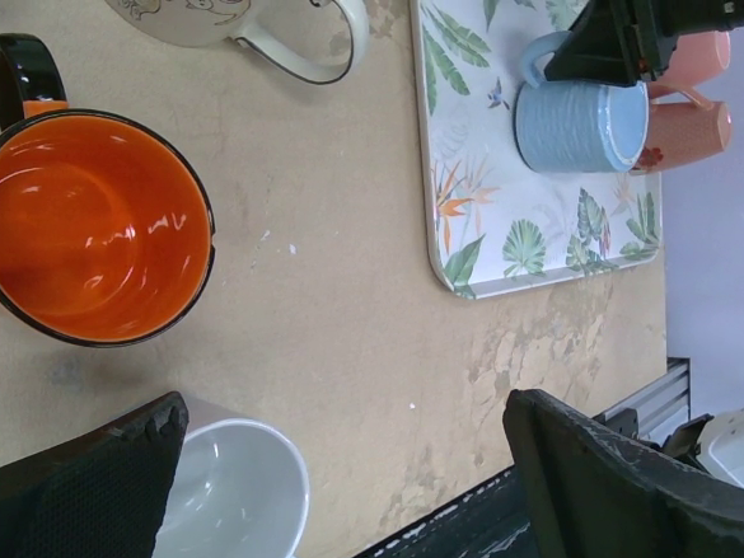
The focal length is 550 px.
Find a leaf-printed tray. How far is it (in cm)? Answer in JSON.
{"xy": [529, 229], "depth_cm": 53.4}
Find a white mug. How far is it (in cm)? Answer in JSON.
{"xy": [229, 534], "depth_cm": 28.8}
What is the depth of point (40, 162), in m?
0.25
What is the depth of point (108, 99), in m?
0.28
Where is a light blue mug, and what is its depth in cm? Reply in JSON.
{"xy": [578, 117], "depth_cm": 45.6}
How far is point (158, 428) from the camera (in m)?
0.13
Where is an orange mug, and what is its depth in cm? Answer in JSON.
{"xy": [87, 212], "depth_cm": 27.0}
